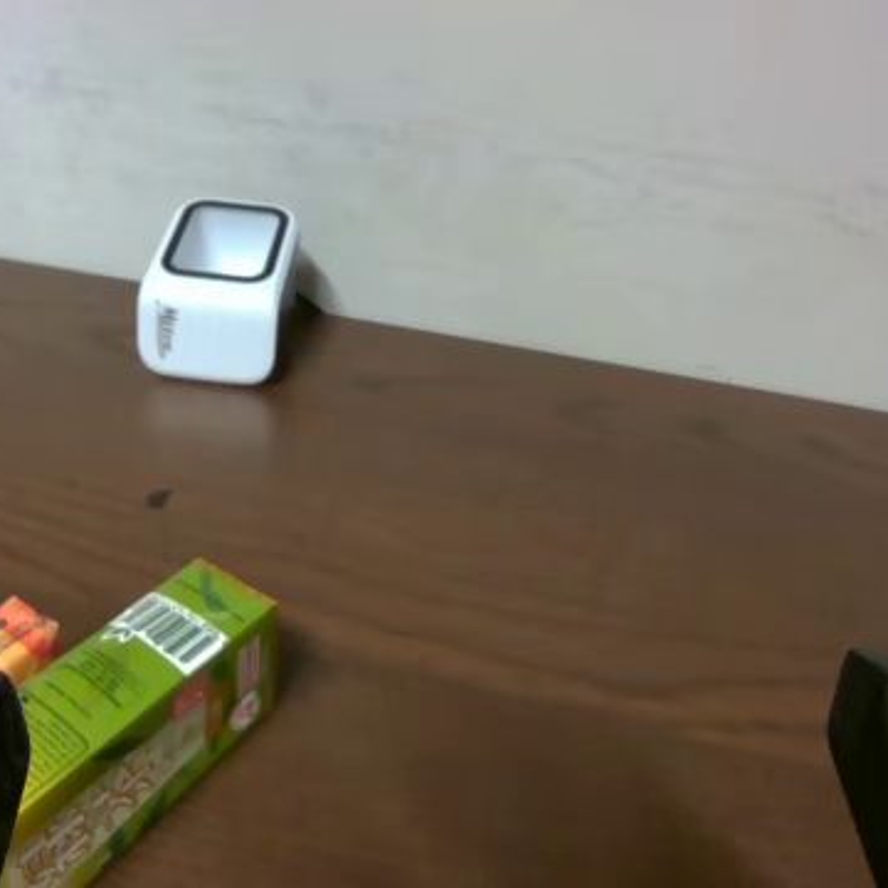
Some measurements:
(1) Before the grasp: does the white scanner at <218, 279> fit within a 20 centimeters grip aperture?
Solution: yes
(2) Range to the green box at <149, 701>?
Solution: approx. 22 centimeters
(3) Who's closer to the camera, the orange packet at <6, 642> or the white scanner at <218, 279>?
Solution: the orange packet
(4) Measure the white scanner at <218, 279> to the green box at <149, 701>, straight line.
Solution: approx. 32 centimeters
